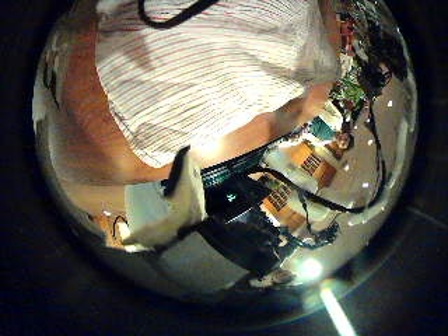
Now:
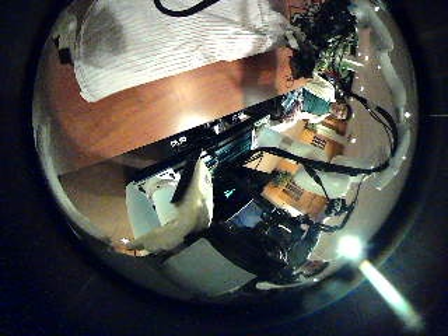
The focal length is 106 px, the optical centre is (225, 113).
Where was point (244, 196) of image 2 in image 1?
[244, 202]
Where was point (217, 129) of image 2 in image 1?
hidden
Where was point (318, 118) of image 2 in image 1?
[320, 142]
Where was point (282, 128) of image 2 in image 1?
[286, 145]
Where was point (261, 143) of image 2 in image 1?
[268, 162]
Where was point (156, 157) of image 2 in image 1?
hidden
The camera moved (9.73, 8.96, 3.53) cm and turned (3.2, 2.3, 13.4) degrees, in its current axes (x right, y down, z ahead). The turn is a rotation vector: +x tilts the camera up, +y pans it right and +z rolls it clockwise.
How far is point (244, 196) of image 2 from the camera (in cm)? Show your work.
Same point in image 1: (244, 202)
Lens distortion: too large to triangulate
Estimated depth ≈ 33.0 cm
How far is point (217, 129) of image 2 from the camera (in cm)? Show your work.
Same point in image 1: hidden, so can't triangulate
Estimated depth ≈ 80.0 cm
